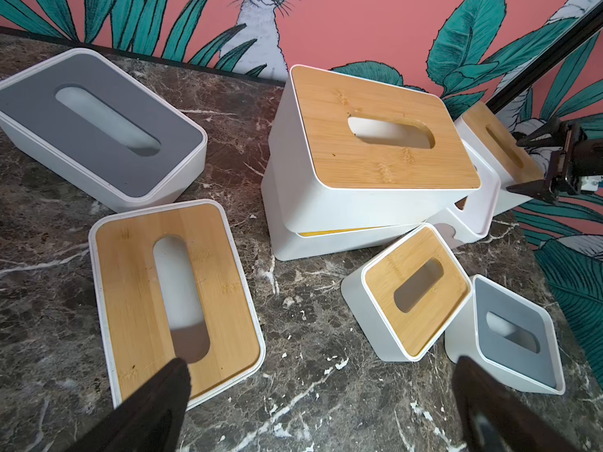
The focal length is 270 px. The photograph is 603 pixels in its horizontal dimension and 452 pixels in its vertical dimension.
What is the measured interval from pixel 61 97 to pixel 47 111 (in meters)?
0.026

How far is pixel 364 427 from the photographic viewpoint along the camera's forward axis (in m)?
0.333

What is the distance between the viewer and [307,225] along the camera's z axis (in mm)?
280

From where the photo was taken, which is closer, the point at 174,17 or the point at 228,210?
the point at 228,210

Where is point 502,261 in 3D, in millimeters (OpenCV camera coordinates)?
(424, 69, 544)

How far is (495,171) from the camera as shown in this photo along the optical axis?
0.501 meters

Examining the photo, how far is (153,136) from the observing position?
31.9 cm

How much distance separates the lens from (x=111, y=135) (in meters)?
0.310

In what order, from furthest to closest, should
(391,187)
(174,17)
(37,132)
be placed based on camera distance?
(174,17)
(37,132)
(391,187)

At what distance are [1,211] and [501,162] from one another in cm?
74.2

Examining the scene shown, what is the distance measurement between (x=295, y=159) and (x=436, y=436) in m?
0.388

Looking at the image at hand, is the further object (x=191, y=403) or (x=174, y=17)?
(x=174, y=17)

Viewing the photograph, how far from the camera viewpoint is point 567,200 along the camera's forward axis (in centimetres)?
58.8

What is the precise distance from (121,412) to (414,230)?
0.402 metres

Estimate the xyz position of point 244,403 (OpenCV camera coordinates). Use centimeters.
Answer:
(-6.1, 17.9, 30.2)

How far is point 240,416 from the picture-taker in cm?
29.6

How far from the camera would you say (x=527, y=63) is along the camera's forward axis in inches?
24.16

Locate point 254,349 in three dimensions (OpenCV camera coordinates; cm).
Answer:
(-4.5, 11.2, 27.0)

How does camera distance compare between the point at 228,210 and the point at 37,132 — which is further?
the point at 228,210

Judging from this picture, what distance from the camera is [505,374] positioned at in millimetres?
377

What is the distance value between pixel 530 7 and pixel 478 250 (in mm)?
462

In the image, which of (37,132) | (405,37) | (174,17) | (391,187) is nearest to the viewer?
(391,187)

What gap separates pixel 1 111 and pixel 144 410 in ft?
1.143
